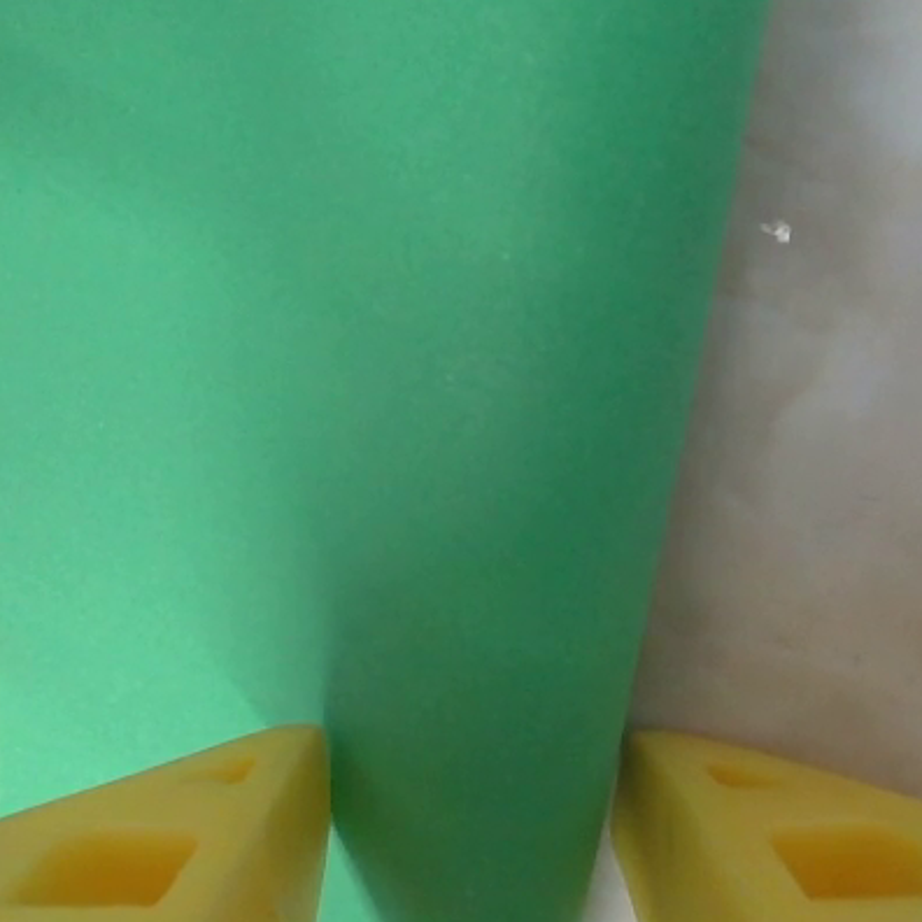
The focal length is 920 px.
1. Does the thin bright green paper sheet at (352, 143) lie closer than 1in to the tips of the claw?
nope
